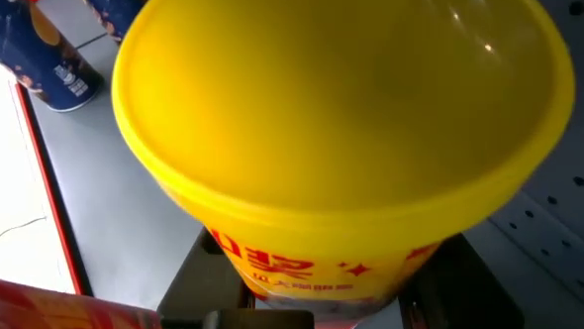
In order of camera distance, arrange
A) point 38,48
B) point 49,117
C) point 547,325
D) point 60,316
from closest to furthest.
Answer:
point 60,316 → point 547,325 → point 38,48 → point 49,117

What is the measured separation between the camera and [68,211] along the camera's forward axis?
0.299m

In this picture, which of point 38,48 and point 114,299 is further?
point 38,48

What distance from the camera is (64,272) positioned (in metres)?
0.271

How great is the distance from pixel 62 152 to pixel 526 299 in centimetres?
42.9

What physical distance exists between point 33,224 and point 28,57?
0.156 metres

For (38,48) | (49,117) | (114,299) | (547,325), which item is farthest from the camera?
(49,117)

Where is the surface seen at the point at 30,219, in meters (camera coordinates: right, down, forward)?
(-0.250, 0.052, 0.306)

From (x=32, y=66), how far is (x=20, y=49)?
0.064 ft

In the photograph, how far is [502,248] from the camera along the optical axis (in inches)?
9.31

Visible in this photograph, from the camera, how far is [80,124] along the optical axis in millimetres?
355

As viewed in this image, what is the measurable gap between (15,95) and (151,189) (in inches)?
9.80

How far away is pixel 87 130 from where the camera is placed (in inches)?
13.75

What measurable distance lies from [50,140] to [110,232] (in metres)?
0.146

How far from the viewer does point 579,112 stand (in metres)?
0.152

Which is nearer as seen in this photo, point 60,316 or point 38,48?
point 60,316

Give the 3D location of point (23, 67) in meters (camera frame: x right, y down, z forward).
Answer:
(-0.254, -0.091, 0.306)

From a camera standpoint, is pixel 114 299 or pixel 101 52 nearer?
pixel 114 299

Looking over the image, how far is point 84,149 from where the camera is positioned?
33.5 centimetres

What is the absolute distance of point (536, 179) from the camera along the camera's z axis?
19.1 centimetres

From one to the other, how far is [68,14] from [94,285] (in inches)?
16.63

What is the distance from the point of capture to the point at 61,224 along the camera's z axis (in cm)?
29.4

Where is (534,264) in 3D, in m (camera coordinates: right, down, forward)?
(0.172, 0.071, 0.228)
